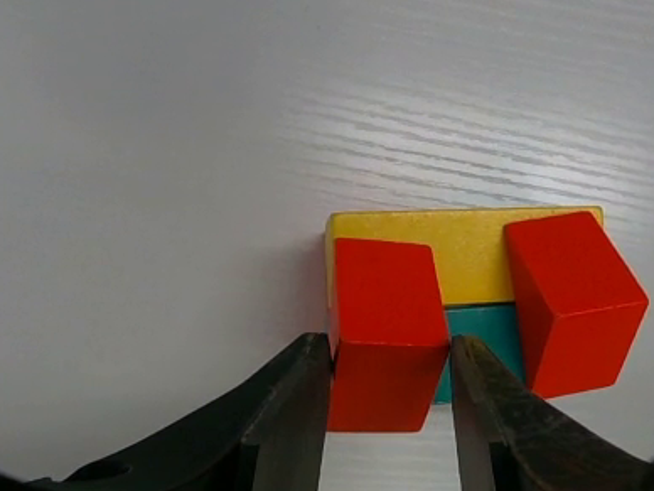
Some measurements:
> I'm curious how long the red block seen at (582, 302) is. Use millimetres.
46 millimetres
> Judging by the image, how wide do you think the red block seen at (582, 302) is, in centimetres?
3.1 centimetres
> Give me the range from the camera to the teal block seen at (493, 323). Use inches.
6.8 inches
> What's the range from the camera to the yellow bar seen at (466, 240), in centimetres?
17.3 centimetres
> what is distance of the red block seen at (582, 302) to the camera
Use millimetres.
156 millimetres
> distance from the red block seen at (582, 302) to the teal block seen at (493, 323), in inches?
1.0 inches
